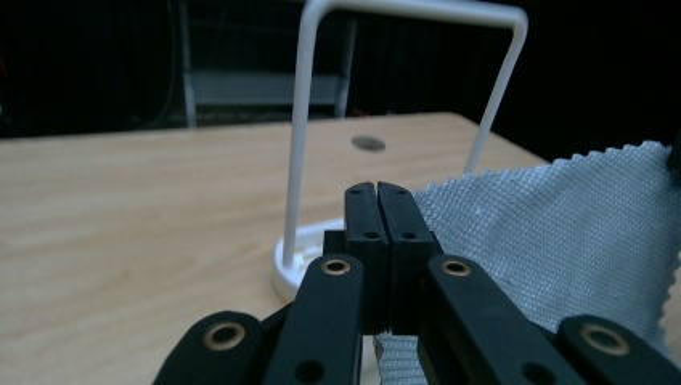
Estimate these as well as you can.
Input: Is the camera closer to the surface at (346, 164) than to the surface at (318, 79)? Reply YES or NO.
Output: YES
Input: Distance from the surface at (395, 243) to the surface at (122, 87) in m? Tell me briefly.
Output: Roughly 1.52 m.
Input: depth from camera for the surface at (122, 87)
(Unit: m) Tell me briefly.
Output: 1.29 m from the camera.
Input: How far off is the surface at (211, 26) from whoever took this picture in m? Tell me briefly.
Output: It's 1.70 m away.
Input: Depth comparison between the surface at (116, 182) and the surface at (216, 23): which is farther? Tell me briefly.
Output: I think the surface at (216, 23).
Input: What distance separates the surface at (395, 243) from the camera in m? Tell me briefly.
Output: It's 0.08 m away.
